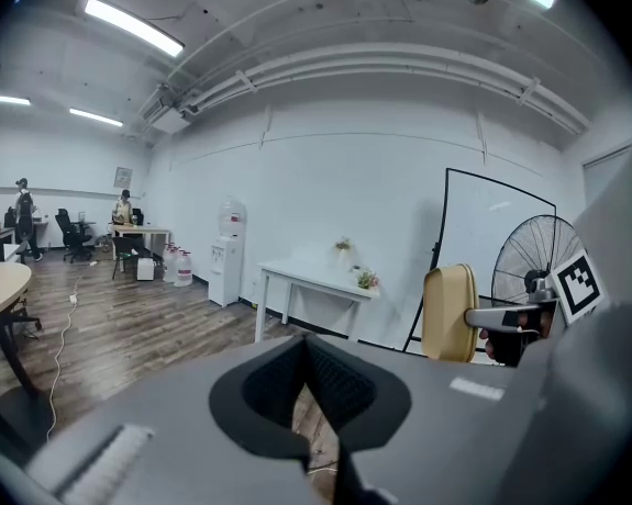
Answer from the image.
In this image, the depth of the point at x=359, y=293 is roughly 0.99 m.
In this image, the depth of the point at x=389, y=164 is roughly 1.42 m.
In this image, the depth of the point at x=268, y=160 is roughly 1.84 m.
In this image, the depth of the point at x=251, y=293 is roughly 1.99 m.
